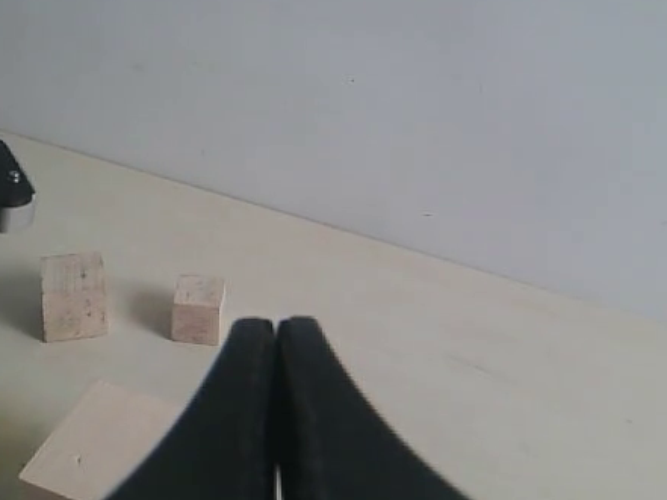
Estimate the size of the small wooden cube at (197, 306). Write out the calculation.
Real size ≈ 5.3 cm
Endpoints: (193, 341), (202, 277)
Apparent size = √((202 - 193)² + (341 - 277)²) = 65 px
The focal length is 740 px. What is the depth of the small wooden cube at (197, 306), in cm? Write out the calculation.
Depth = focal length · real size / apparent size = 740 · 5.3 / 65 = 60.3 cm
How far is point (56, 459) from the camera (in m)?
0.41
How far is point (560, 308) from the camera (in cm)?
69.7
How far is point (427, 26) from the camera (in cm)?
66.9
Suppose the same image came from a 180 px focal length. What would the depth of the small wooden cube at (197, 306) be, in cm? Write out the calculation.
Depth = focal length · real size / apparent size = 180 · 5.3 / 65 = 14.7 cm
